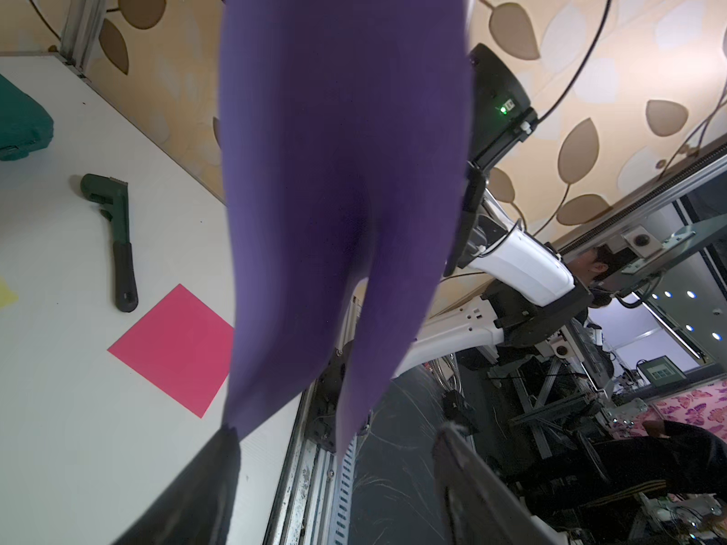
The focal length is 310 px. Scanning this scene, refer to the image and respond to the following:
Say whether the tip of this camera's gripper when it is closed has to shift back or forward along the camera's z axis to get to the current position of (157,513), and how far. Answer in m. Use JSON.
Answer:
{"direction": "back", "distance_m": 0.036}

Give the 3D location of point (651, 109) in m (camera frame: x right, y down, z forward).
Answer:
(0.509, -0.273, 0.589)

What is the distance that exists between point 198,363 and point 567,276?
0.525m

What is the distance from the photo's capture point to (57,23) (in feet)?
1.716

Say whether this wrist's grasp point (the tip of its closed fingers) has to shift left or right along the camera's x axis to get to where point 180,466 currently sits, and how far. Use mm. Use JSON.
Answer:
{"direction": "left", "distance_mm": 214}

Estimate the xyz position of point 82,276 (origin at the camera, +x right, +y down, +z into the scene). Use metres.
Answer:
(-0.375, 0.006, 0.373)

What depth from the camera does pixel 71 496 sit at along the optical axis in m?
0.270

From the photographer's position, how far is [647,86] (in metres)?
0.571

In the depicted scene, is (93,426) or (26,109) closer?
(93,426)

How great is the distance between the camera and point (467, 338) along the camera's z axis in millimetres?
490

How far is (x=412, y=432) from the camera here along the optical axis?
72.2 cm

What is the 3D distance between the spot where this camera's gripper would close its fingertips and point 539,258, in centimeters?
37.4

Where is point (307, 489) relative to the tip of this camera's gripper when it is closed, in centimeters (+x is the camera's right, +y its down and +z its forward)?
(-7.7, 25.8, 35.9)

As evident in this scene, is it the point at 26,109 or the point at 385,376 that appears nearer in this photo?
the point at 385,376

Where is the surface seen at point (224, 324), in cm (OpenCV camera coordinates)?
(-23.8, 8.4, 49.7)

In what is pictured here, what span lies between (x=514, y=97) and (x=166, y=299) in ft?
1.626

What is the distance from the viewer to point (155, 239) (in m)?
0.484

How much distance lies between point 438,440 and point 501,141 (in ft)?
0.809

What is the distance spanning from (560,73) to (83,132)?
2.773 feet

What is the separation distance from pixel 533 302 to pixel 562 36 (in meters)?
0.436

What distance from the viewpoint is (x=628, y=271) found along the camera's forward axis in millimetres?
632

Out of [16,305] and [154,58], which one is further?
[154,58]

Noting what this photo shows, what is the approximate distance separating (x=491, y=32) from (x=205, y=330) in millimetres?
677

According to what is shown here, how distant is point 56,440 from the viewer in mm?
281

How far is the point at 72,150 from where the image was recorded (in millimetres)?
456

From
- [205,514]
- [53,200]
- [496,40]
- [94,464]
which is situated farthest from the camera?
[496,40]

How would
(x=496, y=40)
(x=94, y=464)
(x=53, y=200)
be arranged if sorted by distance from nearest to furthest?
1. (x=94, y=464)
2. (x=53, y=200)
3. (x=496, y=40)
